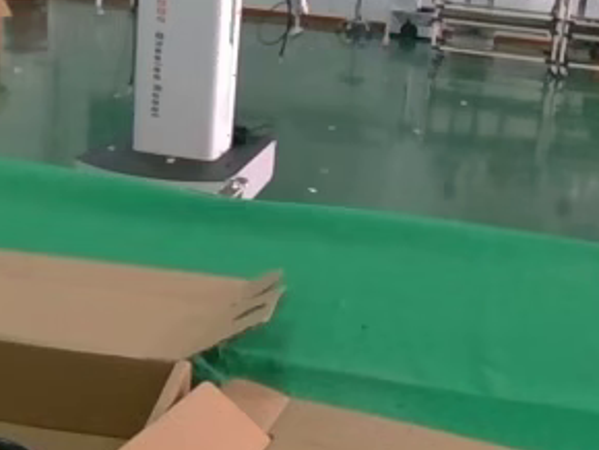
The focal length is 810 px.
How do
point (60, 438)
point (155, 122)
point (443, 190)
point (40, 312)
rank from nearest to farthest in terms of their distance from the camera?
point (60, 438) < point (40, 312) < point (155, 122) < point (443, 190)

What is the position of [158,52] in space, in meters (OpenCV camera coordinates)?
(-0.447, -0.547, 2.534)

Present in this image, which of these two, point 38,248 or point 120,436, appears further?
point 38,248

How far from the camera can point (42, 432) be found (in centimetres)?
46.3

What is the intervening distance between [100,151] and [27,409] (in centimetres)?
226.0

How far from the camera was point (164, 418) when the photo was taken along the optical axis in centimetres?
38.1

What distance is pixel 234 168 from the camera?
263.2cm

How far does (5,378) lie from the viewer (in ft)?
1.52

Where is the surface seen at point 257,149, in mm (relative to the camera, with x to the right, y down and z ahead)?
(-148, -267, 2831)

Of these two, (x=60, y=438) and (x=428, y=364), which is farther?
(x=428, y=364)

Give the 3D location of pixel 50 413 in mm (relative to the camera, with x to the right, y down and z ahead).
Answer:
(-139, 104, 463)

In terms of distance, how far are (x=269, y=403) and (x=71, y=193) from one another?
42.3 centimetres

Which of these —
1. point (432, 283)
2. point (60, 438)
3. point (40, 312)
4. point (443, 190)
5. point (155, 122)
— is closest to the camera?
point (60, 438)

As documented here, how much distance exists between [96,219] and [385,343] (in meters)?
0.33

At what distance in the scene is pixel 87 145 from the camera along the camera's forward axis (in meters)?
3.66

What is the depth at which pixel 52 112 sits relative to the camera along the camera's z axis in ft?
13.43

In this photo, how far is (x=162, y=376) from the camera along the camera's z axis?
1.478 ft

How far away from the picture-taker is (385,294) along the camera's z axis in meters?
0.66

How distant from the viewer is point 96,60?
5.19 meters

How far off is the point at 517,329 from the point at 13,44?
543.8 centimetres

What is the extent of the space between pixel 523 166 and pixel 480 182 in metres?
0.39

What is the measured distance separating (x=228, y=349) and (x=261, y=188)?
2592mm

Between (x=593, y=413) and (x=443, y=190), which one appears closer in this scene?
(x=593, y=413)
